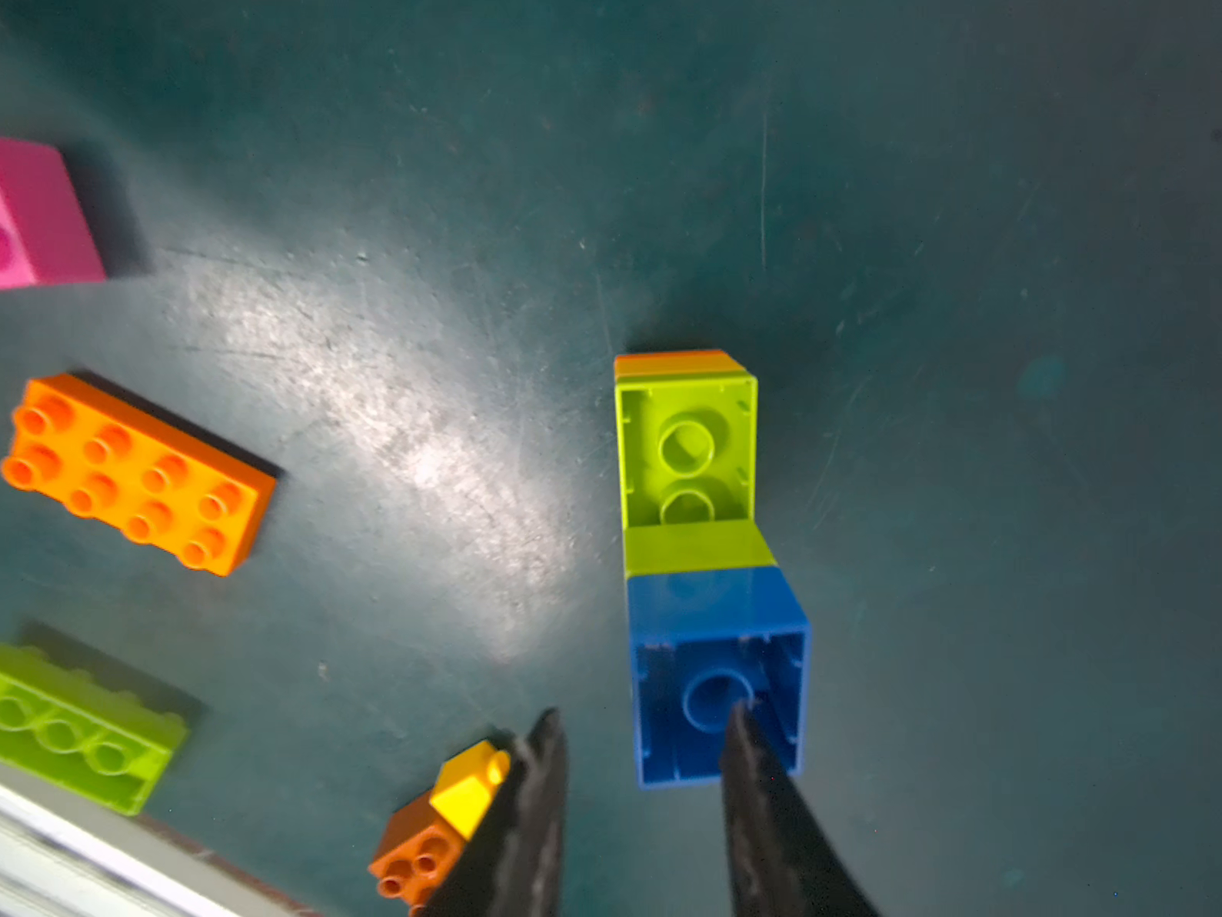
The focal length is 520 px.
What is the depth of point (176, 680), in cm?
18.9
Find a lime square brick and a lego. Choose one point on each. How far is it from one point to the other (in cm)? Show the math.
Lime square brick: pixel (32, 713), depth ≈ 17.3 cm
Lego: pixel (130, 472), depth ≈ 15.5 cm
Offset in the image plane ≈ 9.1 cm
Depth offset = 17.3 - 15.5 = 1.8 cm
Distance = √(offset in the image plane² + depth offset²) = √(9.1² + 1.8²) = 9.3 cm
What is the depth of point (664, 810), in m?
0.211
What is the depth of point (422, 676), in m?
0.190
